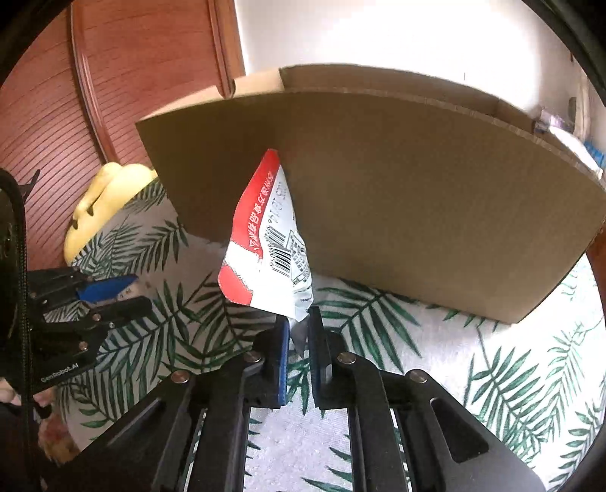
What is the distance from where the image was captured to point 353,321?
0.457ft

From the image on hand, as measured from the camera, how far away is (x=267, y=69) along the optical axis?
62.54 inches

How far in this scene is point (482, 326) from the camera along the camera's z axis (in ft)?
0.389

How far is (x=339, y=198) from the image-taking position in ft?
0.356

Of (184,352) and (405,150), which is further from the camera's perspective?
(184,352)

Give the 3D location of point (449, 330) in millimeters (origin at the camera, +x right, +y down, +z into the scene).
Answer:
(100, 53, 123)

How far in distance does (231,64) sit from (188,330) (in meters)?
2.179

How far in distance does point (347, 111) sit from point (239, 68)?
2239mm

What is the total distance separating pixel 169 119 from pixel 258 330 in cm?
14.5

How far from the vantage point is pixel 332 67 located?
233 mm

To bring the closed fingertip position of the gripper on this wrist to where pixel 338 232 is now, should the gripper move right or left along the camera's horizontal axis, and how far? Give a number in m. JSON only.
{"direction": "right", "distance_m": 0.022}

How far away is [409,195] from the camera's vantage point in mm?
89

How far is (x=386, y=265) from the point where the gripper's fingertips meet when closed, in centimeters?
5.9

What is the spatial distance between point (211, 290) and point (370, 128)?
0.493 ft

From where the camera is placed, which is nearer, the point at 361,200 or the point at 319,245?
the point at 361,200

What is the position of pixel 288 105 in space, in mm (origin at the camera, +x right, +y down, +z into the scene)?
(-3, -59, 81)

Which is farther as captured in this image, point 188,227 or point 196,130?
point 188,227

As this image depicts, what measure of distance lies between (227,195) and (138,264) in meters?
0.135

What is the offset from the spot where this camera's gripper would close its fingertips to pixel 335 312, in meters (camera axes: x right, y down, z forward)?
(0.024, 0.003, 0.017)

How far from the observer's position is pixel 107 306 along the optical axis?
12.4cm

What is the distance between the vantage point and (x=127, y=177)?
50.4 cm

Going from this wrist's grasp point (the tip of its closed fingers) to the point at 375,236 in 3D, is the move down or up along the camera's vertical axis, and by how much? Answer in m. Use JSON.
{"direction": "up", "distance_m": 0.044}

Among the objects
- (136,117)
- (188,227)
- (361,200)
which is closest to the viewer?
(361,200)

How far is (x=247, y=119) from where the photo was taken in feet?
0.307

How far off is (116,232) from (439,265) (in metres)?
0.345

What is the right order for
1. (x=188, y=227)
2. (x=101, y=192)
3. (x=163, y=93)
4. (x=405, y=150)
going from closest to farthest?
(x=405, y=150)
(x=188, y=227)
(x=101, y=192)
(x=163, y=93)

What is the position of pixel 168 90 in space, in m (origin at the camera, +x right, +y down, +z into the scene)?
(-0.515, -0.646, 0.666)
